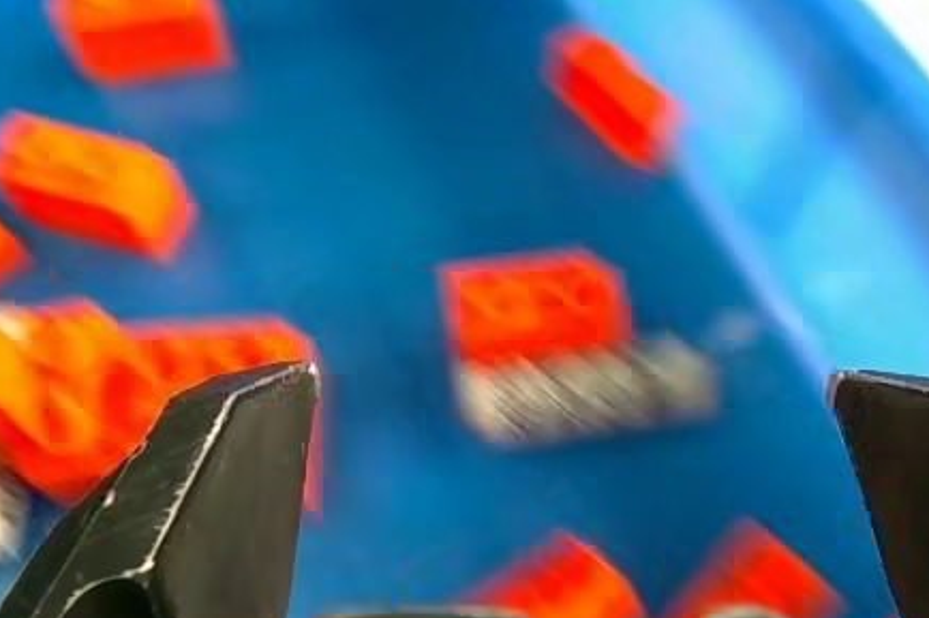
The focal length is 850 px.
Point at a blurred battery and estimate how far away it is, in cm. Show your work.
Location: (589, 390)
Opposite edges: (460, 410), (715, 376)
Size in the image = sqrt((715 - 460)^2 + (410 - 376)^2) = 257 px
Real size ≈ 5.3 cm
Depth = focal length * real size / size in the image = 850 * 5.3 / 257 = 17.5 cm
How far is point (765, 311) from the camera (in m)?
0.183
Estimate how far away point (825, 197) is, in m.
0.194
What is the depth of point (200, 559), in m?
0.066
